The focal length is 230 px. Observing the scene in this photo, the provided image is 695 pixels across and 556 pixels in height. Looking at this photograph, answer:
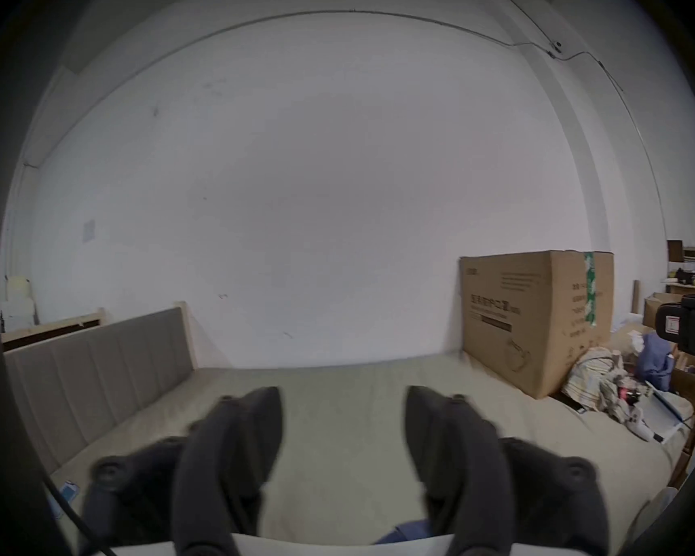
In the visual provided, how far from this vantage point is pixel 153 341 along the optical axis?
74.7 centimetres

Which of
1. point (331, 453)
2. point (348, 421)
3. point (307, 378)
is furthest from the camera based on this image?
point (307, 378)

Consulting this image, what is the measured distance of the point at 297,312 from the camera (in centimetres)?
109.3

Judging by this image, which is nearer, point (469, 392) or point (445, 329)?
point (469, 392)

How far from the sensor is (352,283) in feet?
3.61

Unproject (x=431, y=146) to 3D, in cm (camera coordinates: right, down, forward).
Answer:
(46.6, -73.6, 109.5)

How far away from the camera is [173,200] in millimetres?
1042

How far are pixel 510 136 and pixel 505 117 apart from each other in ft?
0.57

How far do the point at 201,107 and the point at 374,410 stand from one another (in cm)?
190.9

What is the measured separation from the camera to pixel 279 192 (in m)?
1.07

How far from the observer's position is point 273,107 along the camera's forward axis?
1054mm

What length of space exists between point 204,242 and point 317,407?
0.99m

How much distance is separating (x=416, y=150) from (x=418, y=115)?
265mm

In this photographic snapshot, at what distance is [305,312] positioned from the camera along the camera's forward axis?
109.5 cm

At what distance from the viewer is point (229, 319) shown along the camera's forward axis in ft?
3.54

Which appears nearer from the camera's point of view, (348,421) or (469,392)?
(348,421)

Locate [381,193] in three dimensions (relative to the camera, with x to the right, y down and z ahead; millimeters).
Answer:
(170, -424, 1094)

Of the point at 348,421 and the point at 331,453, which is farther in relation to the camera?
the point at 348,421

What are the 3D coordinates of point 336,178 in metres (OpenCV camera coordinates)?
(-0.055, -0.498, 1.083)

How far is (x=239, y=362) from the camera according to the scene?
1085 mm

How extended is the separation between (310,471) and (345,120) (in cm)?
148.1

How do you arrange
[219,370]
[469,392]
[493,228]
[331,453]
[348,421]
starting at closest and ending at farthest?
1. [331,453]
2. [348,421]
3. [469,392]
4. [219,370]
5. [493,228]
